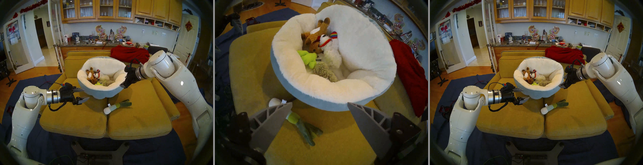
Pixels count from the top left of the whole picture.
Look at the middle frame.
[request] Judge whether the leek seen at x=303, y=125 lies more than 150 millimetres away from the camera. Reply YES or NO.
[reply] YES
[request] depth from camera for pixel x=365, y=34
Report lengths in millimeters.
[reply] It's 254 millimetres away.
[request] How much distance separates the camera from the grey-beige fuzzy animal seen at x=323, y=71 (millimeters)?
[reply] Roughly 339 millimetres.
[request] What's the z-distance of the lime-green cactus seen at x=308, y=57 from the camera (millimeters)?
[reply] It's roughly 341 millimetres from the lens.
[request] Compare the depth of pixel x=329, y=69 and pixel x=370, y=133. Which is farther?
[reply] Pixel x=329, y=69 is deeper.
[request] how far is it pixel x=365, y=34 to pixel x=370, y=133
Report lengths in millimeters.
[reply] I'd say 305 millimetres.
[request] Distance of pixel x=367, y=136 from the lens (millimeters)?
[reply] It's 68 millimetres away.
